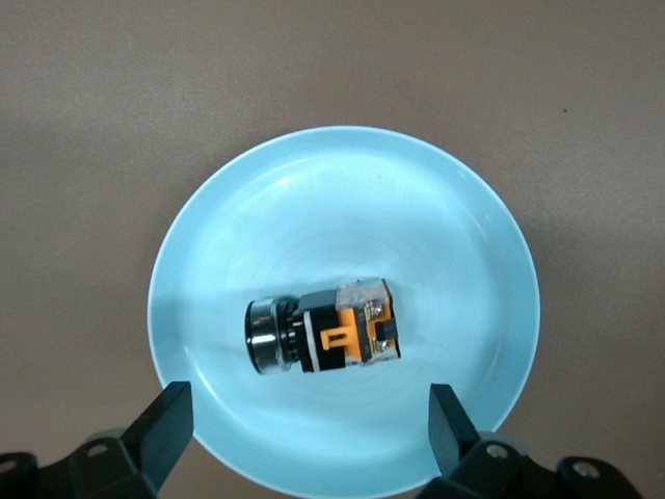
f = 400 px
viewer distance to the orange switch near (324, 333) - 173 mm
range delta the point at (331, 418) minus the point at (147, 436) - 100 mm
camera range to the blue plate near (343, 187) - 193 mm
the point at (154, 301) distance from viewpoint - 186 mm
